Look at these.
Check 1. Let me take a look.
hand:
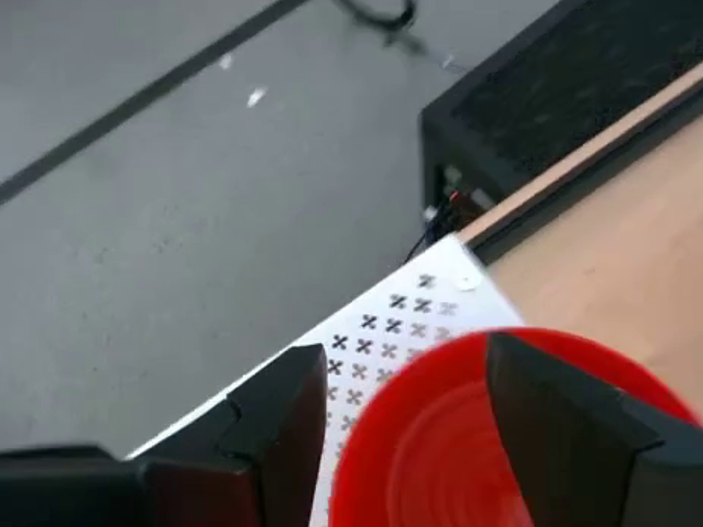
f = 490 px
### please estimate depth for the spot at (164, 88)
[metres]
Roughly 1.55 meters.

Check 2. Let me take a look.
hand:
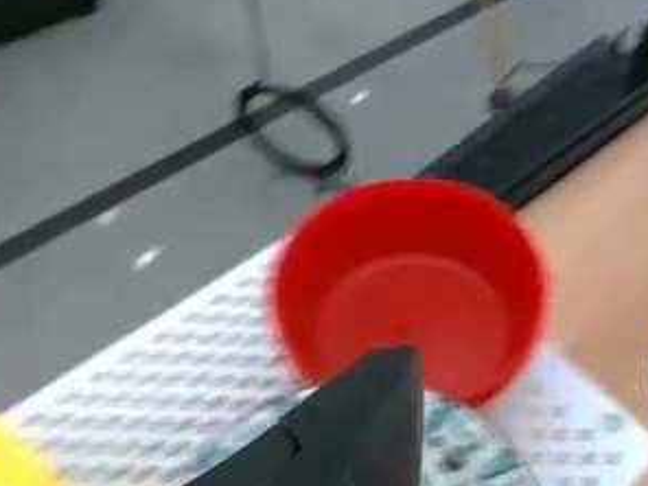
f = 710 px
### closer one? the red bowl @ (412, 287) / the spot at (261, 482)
The spot at (261, 482).

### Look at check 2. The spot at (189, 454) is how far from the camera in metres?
Roughly 0.34 meters.

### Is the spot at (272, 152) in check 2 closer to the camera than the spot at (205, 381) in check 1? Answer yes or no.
No.

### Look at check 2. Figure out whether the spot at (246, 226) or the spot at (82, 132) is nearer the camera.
The spot at (246, 226).

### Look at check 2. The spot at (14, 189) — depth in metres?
Roughly 1.93 meters.

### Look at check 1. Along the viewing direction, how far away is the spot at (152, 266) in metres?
Roughly 1.38 meters.

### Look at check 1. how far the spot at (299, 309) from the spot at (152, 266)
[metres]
Roughly 0.45 meters.

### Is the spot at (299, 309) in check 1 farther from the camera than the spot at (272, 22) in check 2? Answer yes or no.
No.

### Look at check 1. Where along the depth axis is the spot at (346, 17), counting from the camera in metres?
Roughly 1.51 meters.

